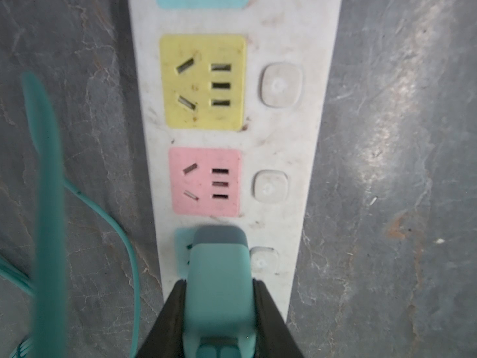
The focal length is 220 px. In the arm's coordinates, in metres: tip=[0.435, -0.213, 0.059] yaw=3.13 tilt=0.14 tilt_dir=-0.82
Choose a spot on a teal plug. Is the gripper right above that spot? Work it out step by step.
Teal plug: at (219, 264)
Where the gripper would land: (228, 213)
Error right in the image ≈ 0.000 m
Error up in the image ≈ 0.014 m, after correcting for the viewing angle (in raw pixels, the point is below the landing spot)
Image right, in the arm's axes = (cos(yaw), sin(yaw)) = (cos(3.13), sin(3.13)) = (-1.000, 0.012)
Image up, in the arm's axes = (-sin(yaw), cos(yaw)) = (-0.012, -1.000)
Move = error right × image right + error up × image up = 0.000 × (-1.000, 0.012) + 0.014 × (-0.012, -1.000) = (0.000, -0.014) m
New position = tip + move = (0.435, -0.213) + (0.000, -0.014) = (0.435, -0.227) m
Length of the move = √(0.000² + (-0.014)²) = 0.014 m
Lined up (within 0.02 m)? 0.014 < 0.02, so yes
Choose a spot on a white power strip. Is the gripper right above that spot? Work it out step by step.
White power strip: at (282, 134)
Where the gripper would land: (228, 213)
Error right in the image ≈ 0.024 m
Error up in the image ≈ 0.058 m
Image right, in the arm's axes = (cos(yaw), sin(yaw)) = (cos(3.13), sin(3.13)) = (-1.000, 0.012)
Image up, in the arm's axes = (-sin(yaw), cos(yaw)) = (-0.012, -1.000)
Move = error right × image right + error up × image up = 0.024 × (-1.000, 0.012) + 0.058 × (-0.012, -1.000) = (-0.025, -0.058) m
New position = tip + move = (0.435, -0.213) + (-0.025, -0.058) = (0.410, -0.271) m
Length of the move = √((-0.025)² + (-0.058)²) = 0.063 m
Lined up (within 0.02 m)? 0.063 ≥ 0.02, so no
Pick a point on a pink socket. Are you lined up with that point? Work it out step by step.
Pink socket: at (204, 182)
Where the gripper would land: (228, 213)
Error right in the image ≈ -0.010 m
Error up in the image ≈ 0.036 m
Image right, in the arm's axes = (cos(yaw), sin(yaw)) = (cos(3.13), sin(3.13)) = (-1.000, 0.012)
Image up, in the arm's axes = (-sin(yaw), cos(yaw)) = (-0.012, -1.000)
Move = error right × image right + error up × image up = -0.010 × (-1.000, 0.012) + 0.036 × (-0.012, -1.000) = (0.010, -0.036) m
New position = tip + move = (0.435, -0.213) + (0.010, -0.036) = (0.445, -0.249) m
Length of the move = √(0.010² + (-0.036)²) = 0.037 m
Lined up (within 0.02 m)? 0.037 ≥ 0.02, so no
